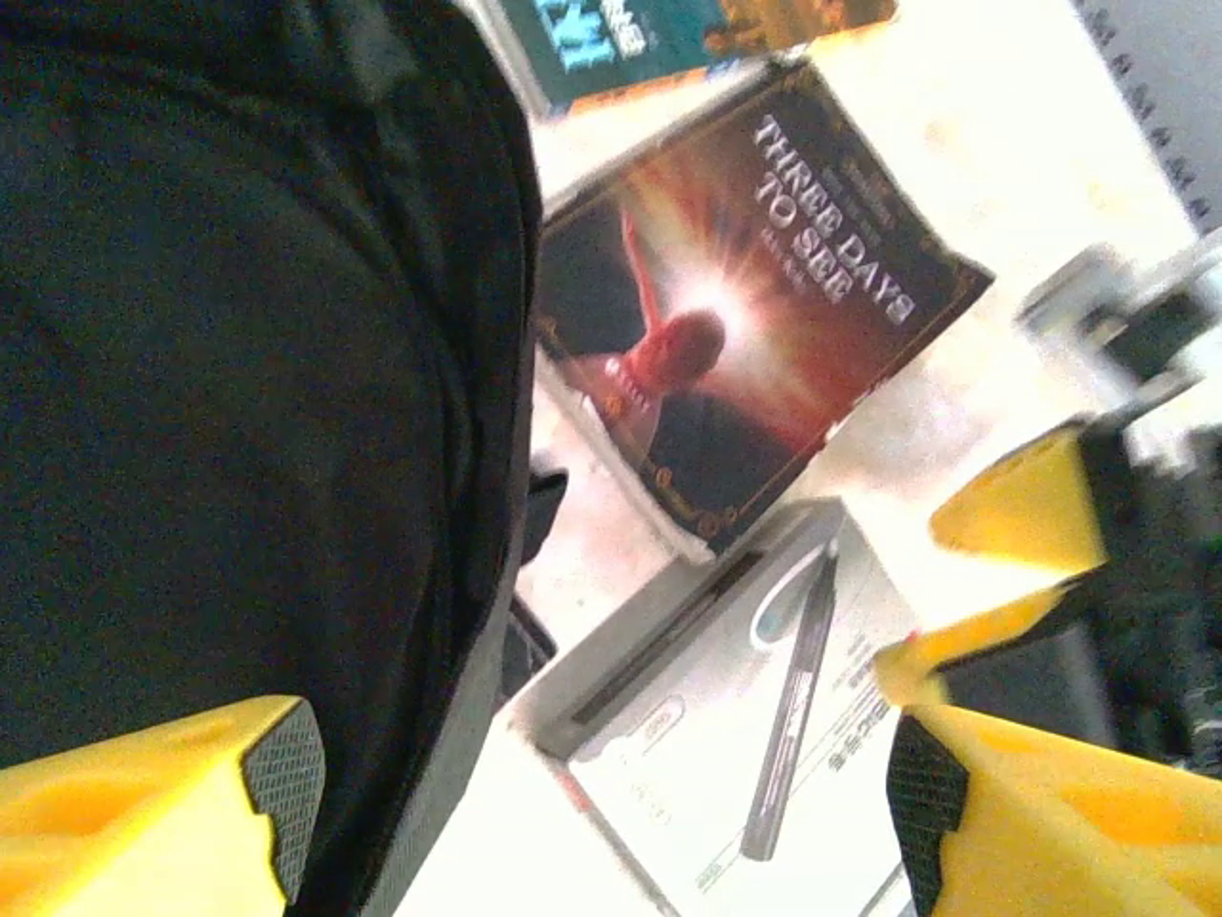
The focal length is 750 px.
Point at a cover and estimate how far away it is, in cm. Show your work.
Location: (749, 276)
Edge pixels: (625, 165), (840, 419)
Span in the image = sqrt((840 - 625)^2 + (419 - 165)^2) = 333 px
Physical span: about 13.9 cm
Distance from the camera = focal length * physical span / span in the image = 750 * 13.9 / 333 = 31.3 cm
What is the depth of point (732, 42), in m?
0.34
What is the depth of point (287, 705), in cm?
8.6
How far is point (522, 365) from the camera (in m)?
0.17
